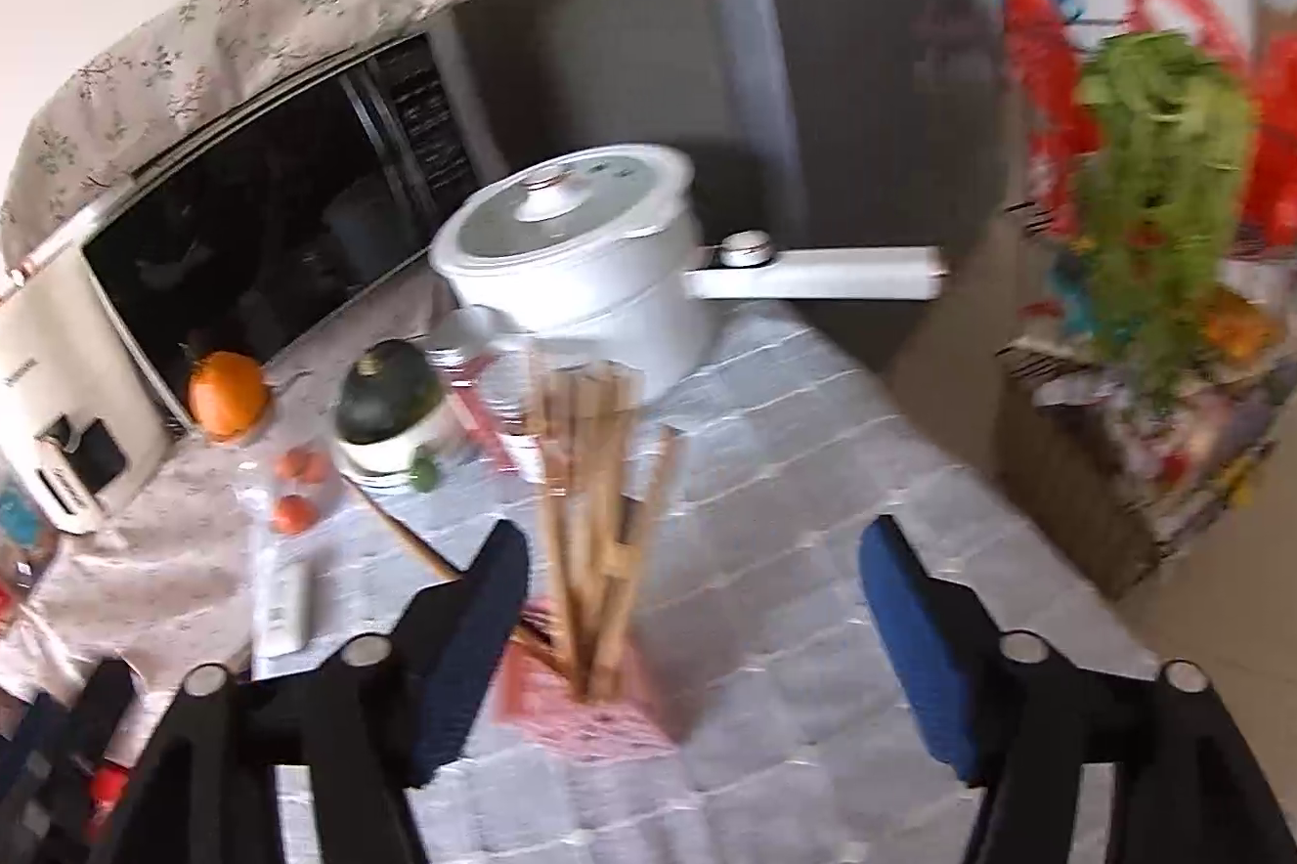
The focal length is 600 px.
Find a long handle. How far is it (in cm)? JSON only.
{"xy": [910, 273], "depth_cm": 45.3}
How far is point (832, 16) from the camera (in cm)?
55.6
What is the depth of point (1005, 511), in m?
0.387
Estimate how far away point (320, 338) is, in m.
0.608
